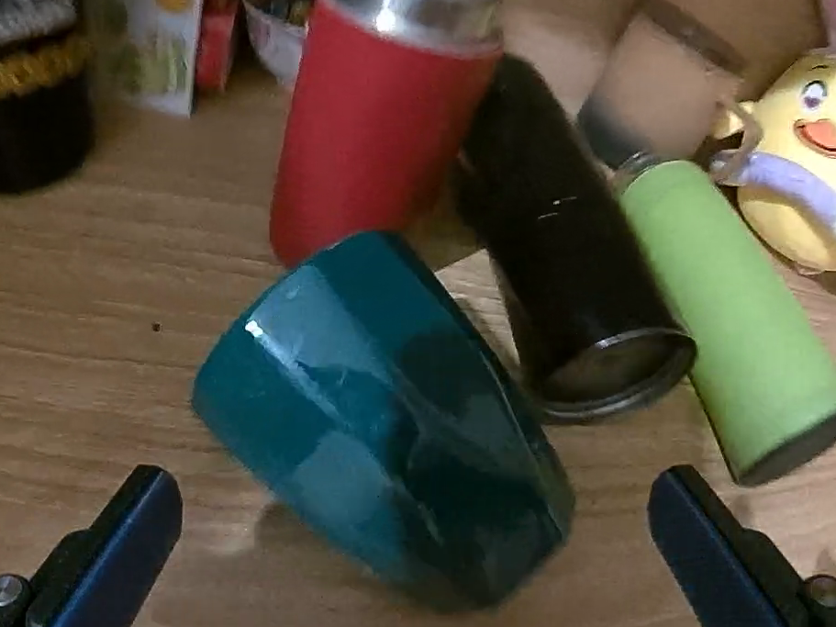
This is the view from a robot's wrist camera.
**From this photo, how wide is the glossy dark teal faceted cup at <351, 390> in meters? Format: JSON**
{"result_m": 0.061}

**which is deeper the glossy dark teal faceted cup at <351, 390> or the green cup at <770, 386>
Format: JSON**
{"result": "green cup"}

